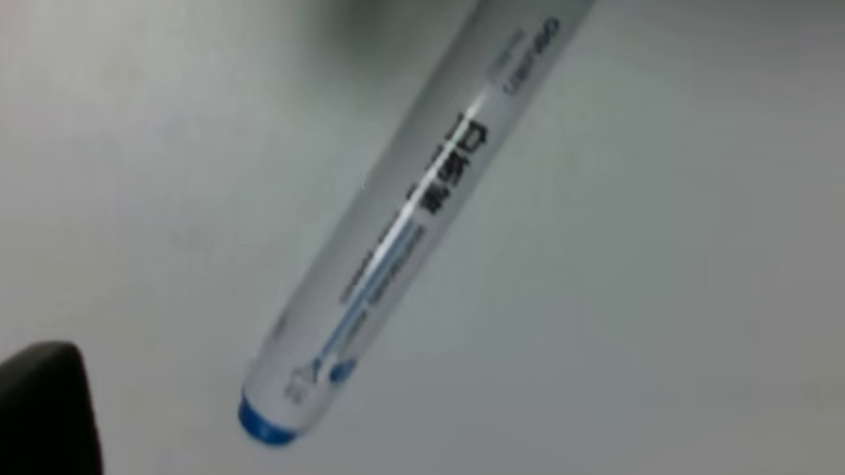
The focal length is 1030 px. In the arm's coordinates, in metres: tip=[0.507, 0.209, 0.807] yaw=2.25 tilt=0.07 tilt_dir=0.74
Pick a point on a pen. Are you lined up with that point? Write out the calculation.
Pen: at (454, 130)
Where the gripper would land: (496, 176)
Offset right in the image ≈ -0.007 m
Offset up in the image ≈ 0.011 m
Image right, in the arm's axes = (cos(yaw), sin(yaw)) = (cos(2.25), sin(2.25)) = (-0.628, 0.778)
Image up, in the arm's axes = (-sin(yaw), cos(yaw)) = (-0.778, -0.628)
Move = offset right × image right + offset up × image up = -0.007 × (-0.628, 0.778) + 0.011 × (-0.778, -0.628) = (-0.004, -0.012) m
New position = tip + move = (0.507, 0.209) + (-0.004, -0.012) = (0.503, 0.197) m
Distance to move = √((-0.004)² + (-0.012)²) = 0.013 m
Lined up (within 0.02 m)? 0.013 < 0.02, so yes
